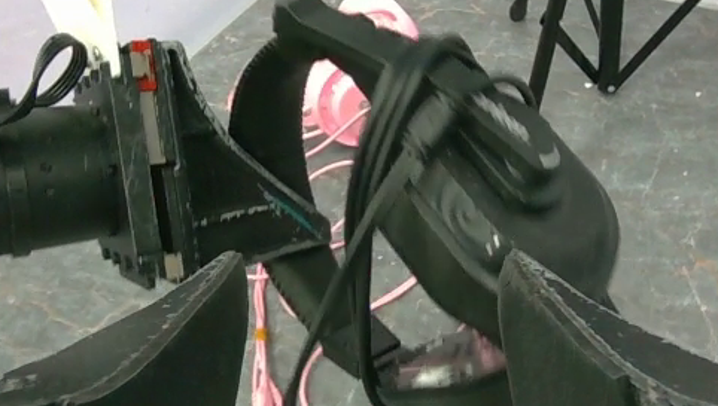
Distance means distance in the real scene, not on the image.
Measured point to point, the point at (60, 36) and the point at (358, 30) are thirteen centimetres apart.
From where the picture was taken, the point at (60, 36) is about twenty-six centimetres away.
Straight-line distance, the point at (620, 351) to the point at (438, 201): ten centimetres.
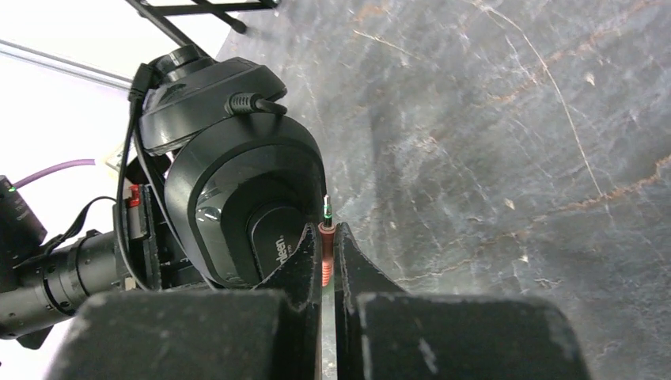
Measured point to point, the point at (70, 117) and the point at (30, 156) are eleven centimetres apart.
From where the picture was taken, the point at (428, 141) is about twenty centimetres away.
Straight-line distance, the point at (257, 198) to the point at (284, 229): two centimetres.
